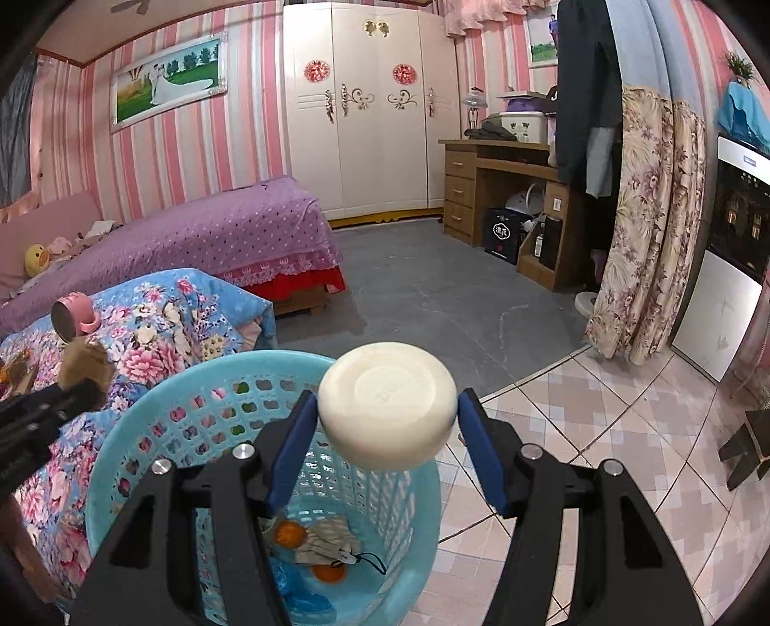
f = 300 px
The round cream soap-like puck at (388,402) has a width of 0.056 metres.
